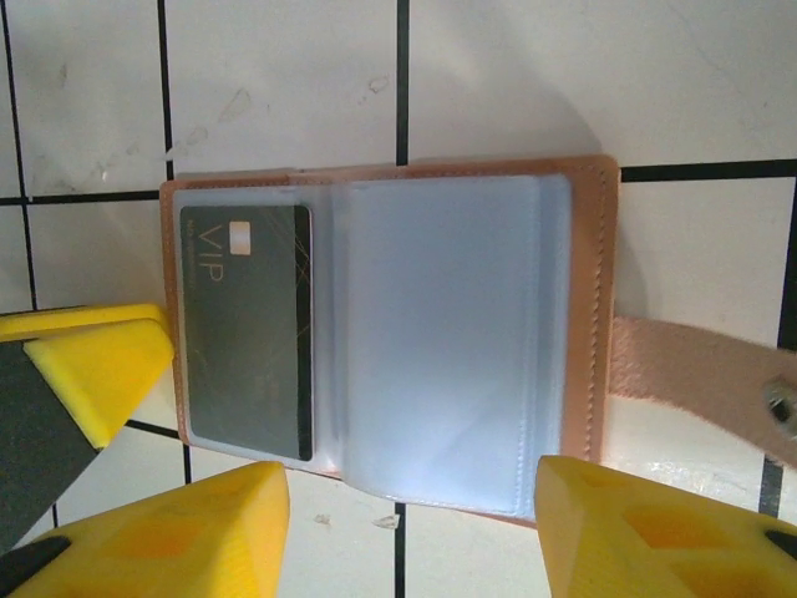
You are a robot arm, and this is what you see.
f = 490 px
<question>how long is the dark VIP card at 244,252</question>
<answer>Estimated 3.3 inches.</answer>
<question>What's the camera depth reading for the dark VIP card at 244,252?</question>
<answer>The depth is 6.4 inches.</answer>
